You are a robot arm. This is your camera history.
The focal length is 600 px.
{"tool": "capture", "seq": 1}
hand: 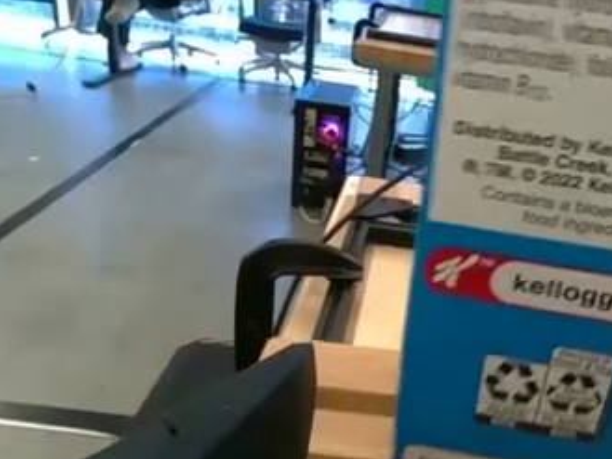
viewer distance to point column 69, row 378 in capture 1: 1.69 m
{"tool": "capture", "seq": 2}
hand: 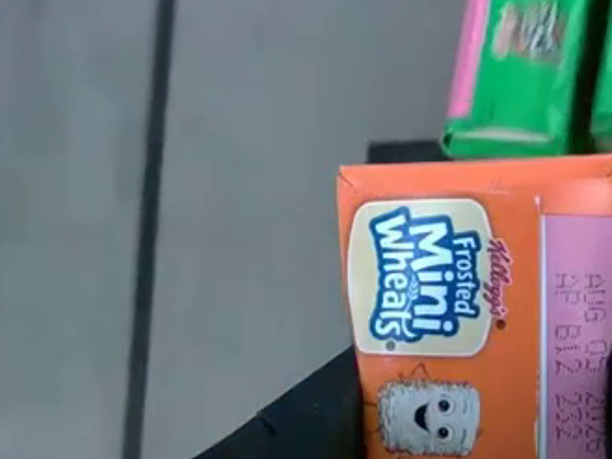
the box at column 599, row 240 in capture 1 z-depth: 0.07 m
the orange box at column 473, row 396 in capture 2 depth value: 0.08 m
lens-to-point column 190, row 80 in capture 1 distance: 4.29 m
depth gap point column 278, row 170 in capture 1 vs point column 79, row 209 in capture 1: 0.47 m
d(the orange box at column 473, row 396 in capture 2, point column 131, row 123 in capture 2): 2.05 m
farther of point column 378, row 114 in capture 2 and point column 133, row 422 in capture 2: point column 133, row 422 in capture 2
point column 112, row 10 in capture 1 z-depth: 3.95 m
